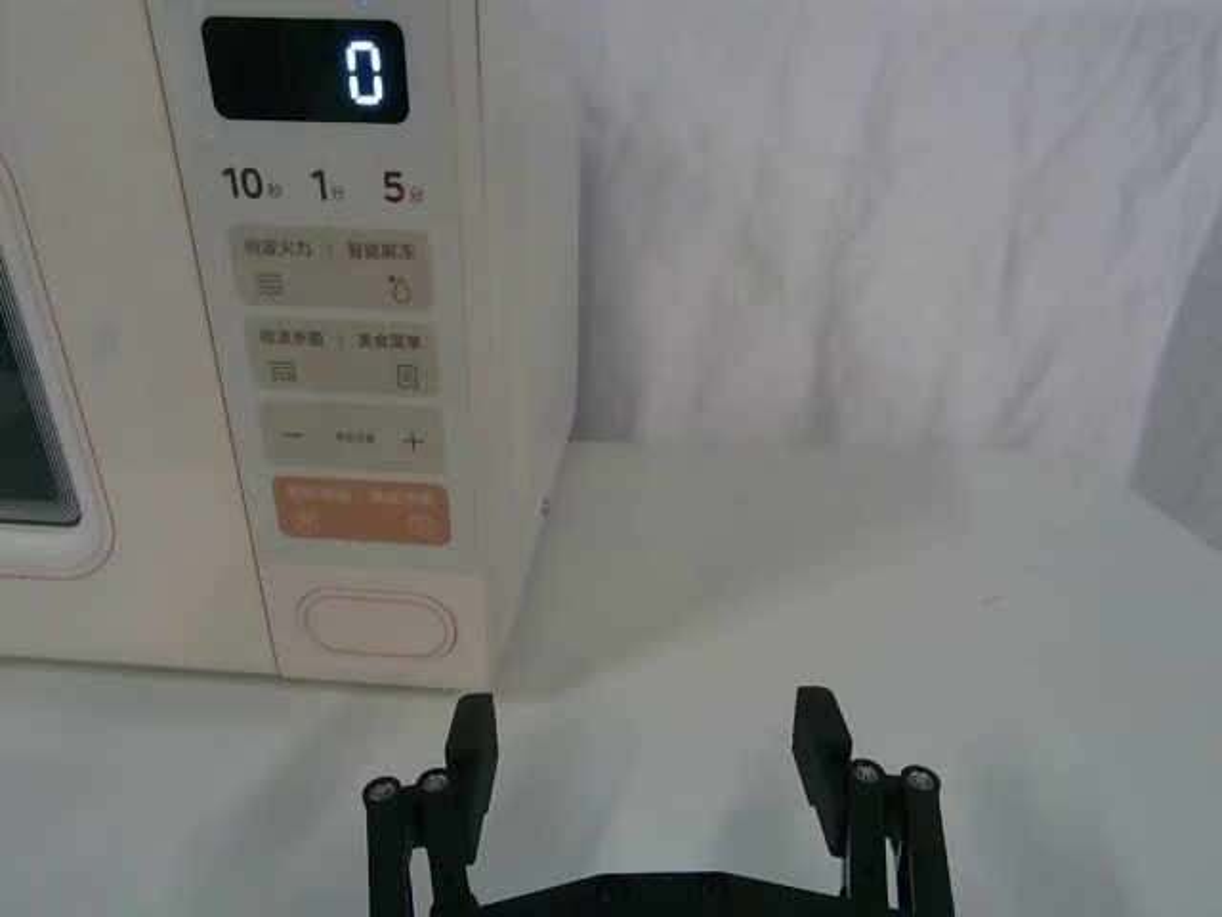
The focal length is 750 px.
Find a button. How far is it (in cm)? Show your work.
Pixel: (377, 623)
Endpoints: (299, 618), (456, 629)
Apparent size = sqrt((456 - 299)^2 + (629 - 618)^2) = 157 px
Physical size: about 5.7 cm
Distance = focal length * physical size / apparent size = 750 * 5.7 / 157 = 27.2 cm
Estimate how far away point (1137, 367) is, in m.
0.580
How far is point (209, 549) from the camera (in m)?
0.260
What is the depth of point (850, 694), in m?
0.304
